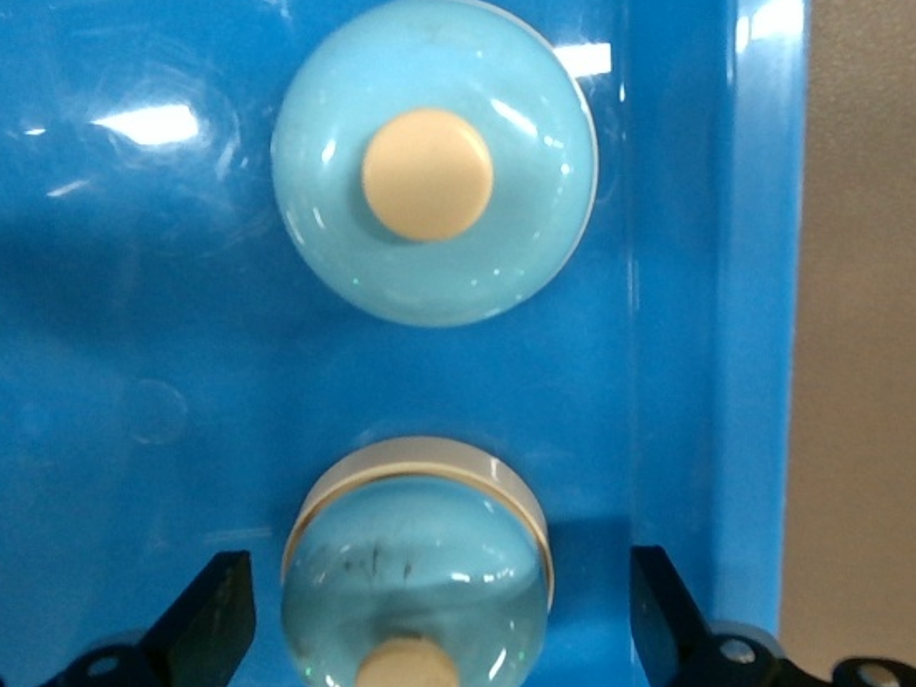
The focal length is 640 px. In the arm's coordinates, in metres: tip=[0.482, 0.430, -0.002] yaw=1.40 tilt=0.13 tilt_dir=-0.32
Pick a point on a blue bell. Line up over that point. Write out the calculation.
Blue bell: pixel (417, 565)
Spot straight below the gripper: (441, 559)
Offset right in the picture ≈ -0.003 m
Offset up in the picture ≈ 0.021 m
Picture right, in the arm's axes = (cos(yaw), sin(yaw)) = (cos(1.40), sin(1.40)) = (0.170, 0.985)
Picture up, in the arm's axes = (-sin(yaw), cos(yaw)) = (-0.985, 0.170)
Move = offset right · picture right + offset up · picture up = -0.003 · (0.170, 0.985) + 0.021 · (-0.985, 0.170) = (-0.021, 0.001) m
Goal = tip + move = (0.482, 0.430) + (-0.021, 0.001) = (0.461, 0.431) m
Length of the move = √((-0.021)² + 0.001²) = 0.021 m
Lined up already (within 0.02 m)? 0.021 ≥ 0.02, so no
